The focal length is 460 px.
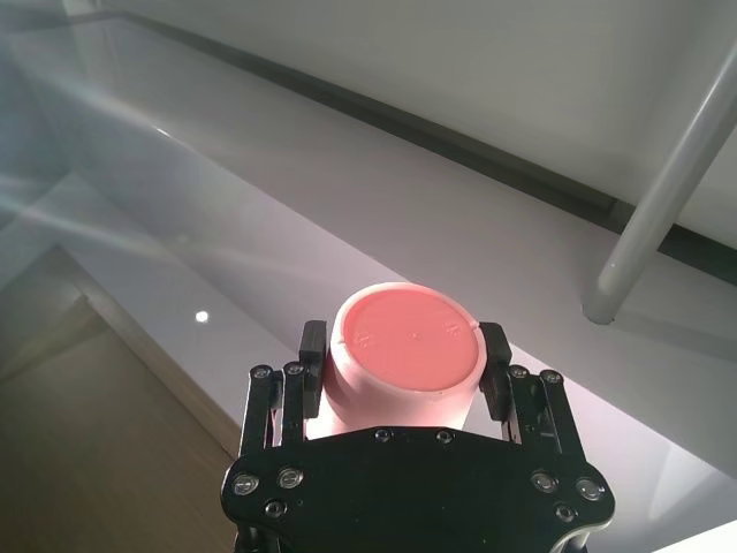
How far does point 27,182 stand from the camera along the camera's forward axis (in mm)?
1649

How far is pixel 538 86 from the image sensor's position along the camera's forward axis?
2.532 feet

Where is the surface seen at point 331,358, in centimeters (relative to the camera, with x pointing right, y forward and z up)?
(-1.4, 15.9, -2.7)

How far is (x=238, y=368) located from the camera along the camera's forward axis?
1229 mm

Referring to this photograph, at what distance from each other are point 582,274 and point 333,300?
0.46 m

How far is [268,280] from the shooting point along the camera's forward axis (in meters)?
1.08

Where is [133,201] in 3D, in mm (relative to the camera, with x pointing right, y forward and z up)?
(-763, 1445, 258)

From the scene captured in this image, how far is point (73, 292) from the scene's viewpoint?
150.0 centimetres

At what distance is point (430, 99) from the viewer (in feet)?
3.05

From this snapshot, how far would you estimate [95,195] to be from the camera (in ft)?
5.75

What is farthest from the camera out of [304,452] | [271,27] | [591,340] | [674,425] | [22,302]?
[22,302]

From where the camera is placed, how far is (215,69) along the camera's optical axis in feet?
4.23

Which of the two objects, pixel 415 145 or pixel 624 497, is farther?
pixel 415 145

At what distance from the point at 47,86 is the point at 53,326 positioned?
2.413 feet

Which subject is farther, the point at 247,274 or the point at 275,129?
the point at 247,274

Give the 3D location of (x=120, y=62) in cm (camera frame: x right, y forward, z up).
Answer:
(-73.3, 131.2, 63.9)

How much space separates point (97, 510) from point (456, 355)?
1.23 meters

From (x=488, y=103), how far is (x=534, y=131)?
0.338ft

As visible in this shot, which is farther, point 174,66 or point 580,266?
point 174,66

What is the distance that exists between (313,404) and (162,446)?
1195 mm

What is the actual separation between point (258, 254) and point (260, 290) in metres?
0.14

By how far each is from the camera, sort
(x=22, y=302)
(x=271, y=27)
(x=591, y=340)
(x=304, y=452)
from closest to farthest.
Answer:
1. (x=304, y=452)
2. (x=591, y=340)
3. (x=271, y=27)
4. (x=22, y=302)

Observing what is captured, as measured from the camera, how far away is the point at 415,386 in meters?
0.14
